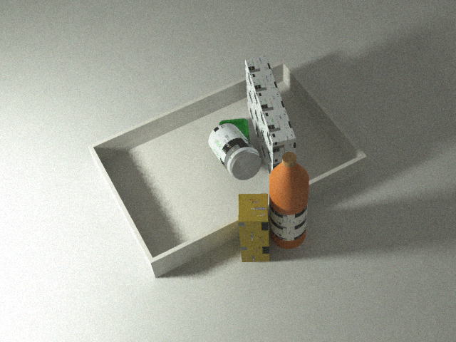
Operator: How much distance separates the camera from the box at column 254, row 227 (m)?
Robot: around 1.49 metres
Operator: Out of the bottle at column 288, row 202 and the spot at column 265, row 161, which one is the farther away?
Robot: the spot at column 265, row 161
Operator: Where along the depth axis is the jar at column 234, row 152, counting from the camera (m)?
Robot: around 1.64 metres
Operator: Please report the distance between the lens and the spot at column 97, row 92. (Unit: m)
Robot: around 1.98 metres
